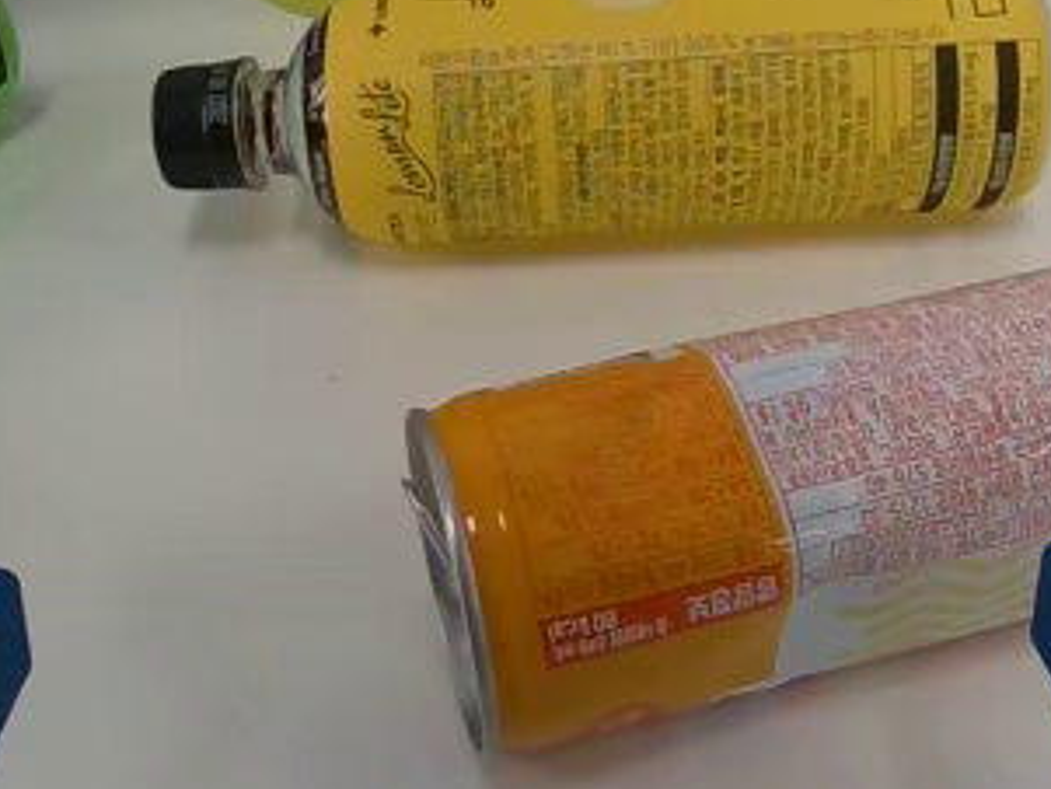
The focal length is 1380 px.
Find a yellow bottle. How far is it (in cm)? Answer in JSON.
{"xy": [878, 82], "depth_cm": 30.0}
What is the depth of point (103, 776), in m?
0.214
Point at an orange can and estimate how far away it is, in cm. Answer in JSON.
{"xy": [693, 525], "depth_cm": 18.8}
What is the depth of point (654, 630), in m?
0.186
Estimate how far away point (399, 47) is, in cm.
30.6
